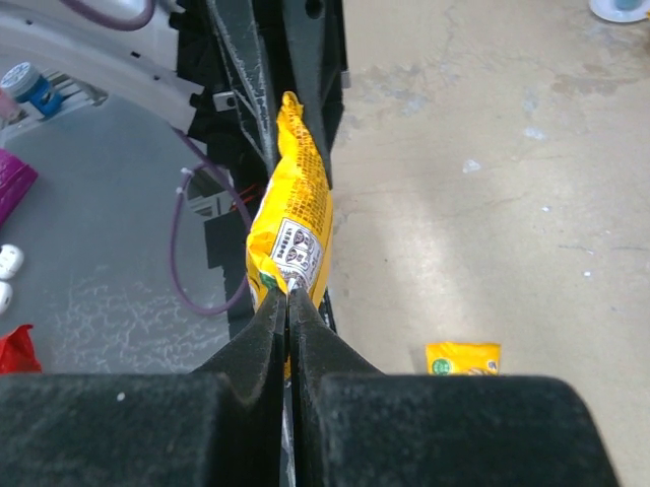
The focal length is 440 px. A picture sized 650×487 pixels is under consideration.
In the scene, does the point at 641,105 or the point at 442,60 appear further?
the point at 442,60

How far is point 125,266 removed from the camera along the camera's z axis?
54.8 cm

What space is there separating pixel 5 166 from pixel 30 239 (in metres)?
0.12

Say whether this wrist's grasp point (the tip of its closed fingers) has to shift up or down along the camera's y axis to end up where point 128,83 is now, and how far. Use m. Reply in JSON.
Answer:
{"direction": "up", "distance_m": 0.164}

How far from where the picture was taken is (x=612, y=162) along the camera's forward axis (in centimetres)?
43.6

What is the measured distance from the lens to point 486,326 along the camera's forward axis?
1.339 feet

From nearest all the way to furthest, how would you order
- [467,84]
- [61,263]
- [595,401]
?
1. [595,401]
2. [467,84]
3. [61,263]

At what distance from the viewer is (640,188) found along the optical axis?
0.42 metres

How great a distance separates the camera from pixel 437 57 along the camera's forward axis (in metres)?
0.55

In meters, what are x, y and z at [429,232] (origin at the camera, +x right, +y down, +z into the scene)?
(0.105, -0.011, 0.460)

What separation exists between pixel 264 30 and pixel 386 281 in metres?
0.29

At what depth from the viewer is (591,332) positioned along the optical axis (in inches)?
15.10

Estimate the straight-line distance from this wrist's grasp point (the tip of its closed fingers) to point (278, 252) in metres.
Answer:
0.02

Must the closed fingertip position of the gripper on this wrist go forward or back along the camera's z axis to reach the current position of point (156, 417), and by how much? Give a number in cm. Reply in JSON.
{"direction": "back", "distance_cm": 11.8}

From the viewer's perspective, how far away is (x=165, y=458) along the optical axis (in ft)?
0.10

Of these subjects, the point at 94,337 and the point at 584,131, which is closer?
the point at 584,131

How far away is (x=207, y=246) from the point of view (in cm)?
52.3

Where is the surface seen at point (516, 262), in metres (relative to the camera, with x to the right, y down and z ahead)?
(0.178, 0.018, 0.424)

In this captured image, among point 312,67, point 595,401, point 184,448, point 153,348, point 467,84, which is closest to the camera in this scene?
point 184,448

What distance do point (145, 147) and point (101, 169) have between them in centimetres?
8.0

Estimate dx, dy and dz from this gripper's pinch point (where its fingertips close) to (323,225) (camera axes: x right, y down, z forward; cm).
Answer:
(1.2, -2.5, 2.2)

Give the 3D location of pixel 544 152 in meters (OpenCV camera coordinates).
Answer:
(0.220, -0.091, 0.460)

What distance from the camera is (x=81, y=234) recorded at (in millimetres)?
593

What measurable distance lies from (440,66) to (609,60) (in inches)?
6.75

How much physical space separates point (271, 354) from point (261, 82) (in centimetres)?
14.6

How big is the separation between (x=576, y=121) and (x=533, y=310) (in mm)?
205
